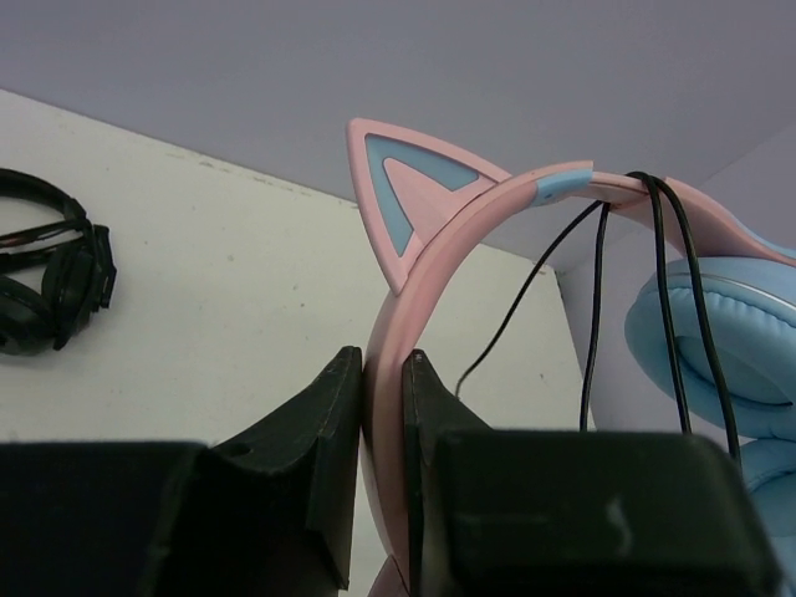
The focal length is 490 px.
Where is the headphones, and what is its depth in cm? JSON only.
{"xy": [37, 322], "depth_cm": 41.7}
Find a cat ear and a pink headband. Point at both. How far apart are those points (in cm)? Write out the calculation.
Cat ear: at (416, 179), depth ≈ 14.5 cm
Pink headband: at (452, 220), depth ≈ 14.2 cm
Offset in the image plane ≈ 1.6 cm
Depth offset = 14.5 − 14.2 = 0.3 cm
Distance = √(offset in the image plane² + depth offset²) = √(1.6² + 0.3²) = 1.6 cm
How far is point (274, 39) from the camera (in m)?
0.541
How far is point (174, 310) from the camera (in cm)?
54.8
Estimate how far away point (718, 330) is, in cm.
17.4
